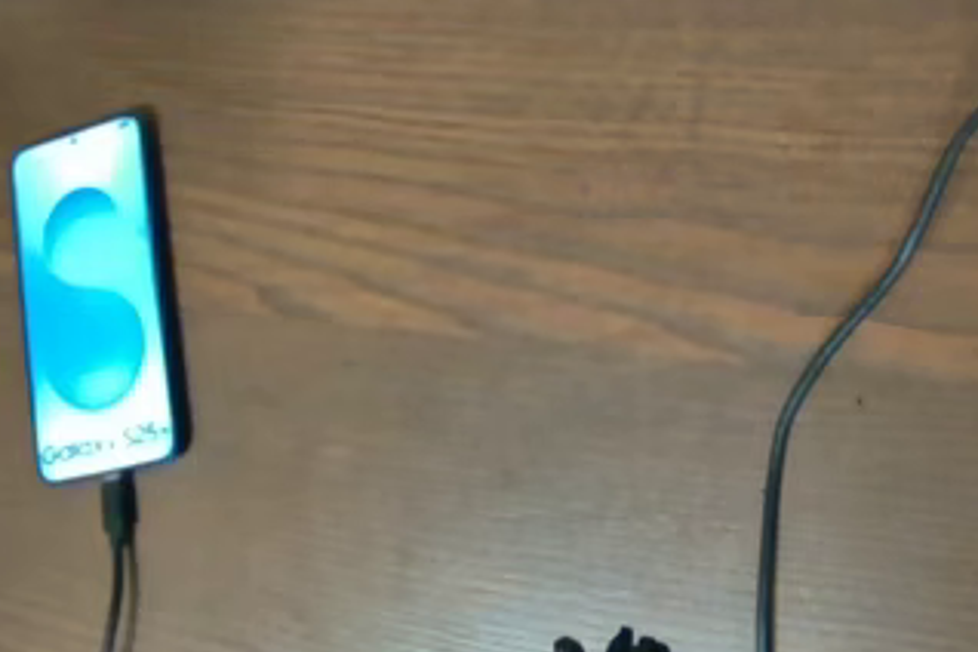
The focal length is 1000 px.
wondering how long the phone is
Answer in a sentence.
The actual length of the phone is close to 157 mm.
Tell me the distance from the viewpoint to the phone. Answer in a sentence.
The phone sits 446 mm from the camera.
